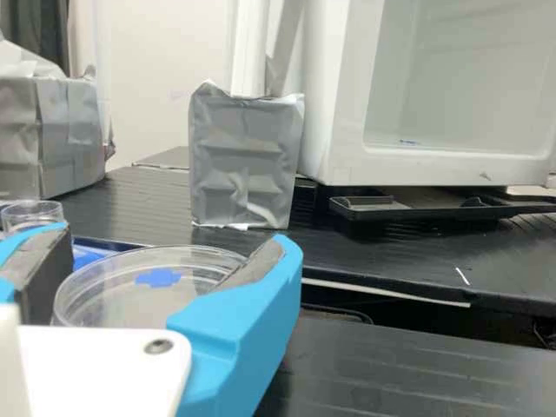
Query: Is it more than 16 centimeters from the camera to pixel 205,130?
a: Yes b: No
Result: a
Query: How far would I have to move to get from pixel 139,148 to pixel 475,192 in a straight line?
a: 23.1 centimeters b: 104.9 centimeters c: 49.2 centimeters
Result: b
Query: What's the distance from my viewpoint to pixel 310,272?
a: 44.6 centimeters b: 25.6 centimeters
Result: b
